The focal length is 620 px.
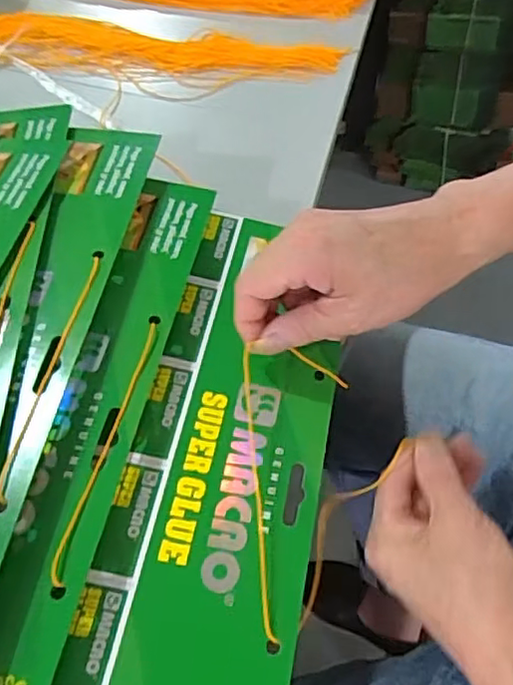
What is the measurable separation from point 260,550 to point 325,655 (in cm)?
58.3

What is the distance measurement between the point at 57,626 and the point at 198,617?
2.52 inches

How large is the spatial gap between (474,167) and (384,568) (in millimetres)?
1256

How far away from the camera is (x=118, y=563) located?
0.308 meters

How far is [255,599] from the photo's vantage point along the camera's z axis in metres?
0.308

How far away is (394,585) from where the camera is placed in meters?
0.322

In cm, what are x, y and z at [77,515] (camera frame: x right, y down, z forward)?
(-8.5, 8.3, 30.4)

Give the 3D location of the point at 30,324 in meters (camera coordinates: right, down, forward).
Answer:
(-0.121, -0.010, 0.342)

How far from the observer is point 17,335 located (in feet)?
1.103

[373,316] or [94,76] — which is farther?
[94,76]

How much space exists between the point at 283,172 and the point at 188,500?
289 millimetres

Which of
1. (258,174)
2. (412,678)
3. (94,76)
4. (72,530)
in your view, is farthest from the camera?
(94,76)

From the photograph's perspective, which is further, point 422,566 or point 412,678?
point 412,678

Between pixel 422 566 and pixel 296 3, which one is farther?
pixel 296 3

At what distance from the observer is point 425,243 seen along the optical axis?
31.0 centimetres

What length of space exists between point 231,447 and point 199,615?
0.086 m

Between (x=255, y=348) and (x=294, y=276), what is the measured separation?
0.054m

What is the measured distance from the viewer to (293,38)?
61.1 centimetres

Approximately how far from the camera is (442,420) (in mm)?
524

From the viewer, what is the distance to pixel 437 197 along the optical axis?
0.328m

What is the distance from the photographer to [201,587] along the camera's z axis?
30.8cm

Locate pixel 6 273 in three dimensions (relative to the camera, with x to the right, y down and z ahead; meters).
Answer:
(-0.138, -0.039, 0.354)

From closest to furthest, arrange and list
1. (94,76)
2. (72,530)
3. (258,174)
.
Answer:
(72,530) → (258,174) → (94,76)
